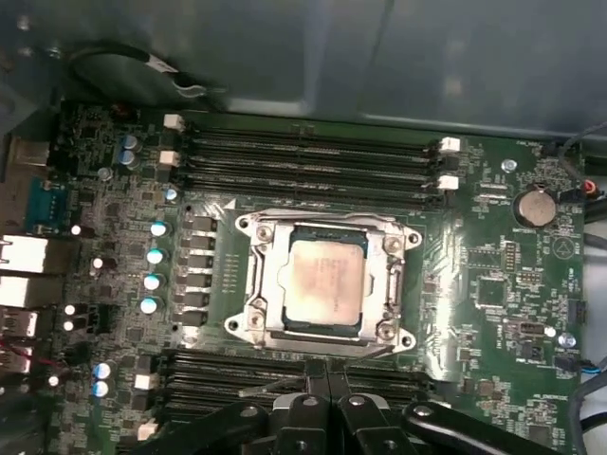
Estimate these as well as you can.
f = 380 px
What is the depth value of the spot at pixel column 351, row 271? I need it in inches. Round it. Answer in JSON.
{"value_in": 8}
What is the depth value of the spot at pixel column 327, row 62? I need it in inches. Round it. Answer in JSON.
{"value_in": 6}
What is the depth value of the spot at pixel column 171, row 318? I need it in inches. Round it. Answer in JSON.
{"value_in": 8}
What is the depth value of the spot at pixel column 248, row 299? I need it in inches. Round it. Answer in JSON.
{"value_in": 8}
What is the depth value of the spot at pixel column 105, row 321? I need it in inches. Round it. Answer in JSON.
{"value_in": 8}
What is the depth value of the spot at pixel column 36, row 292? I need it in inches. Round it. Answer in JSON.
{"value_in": 7}
